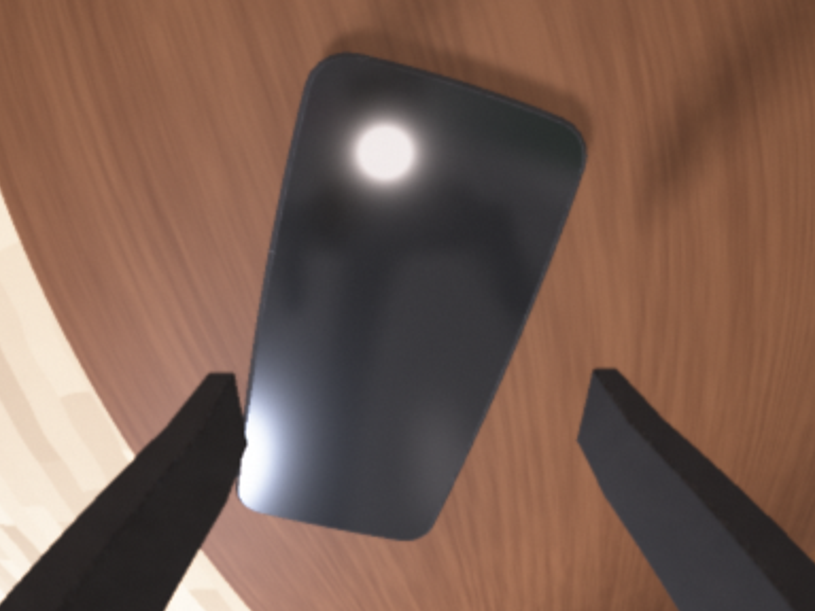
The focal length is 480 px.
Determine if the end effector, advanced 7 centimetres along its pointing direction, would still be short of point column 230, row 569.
No
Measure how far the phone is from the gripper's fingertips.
4.1 centimetres
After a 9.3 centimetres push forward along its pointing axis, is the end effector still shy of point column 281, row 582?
No
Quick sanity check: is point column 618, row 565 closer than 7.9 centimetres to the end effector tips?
No
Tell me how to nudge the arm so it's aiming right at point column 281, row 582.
Left by 5.5 centimetres and down by 13.0 centimetres
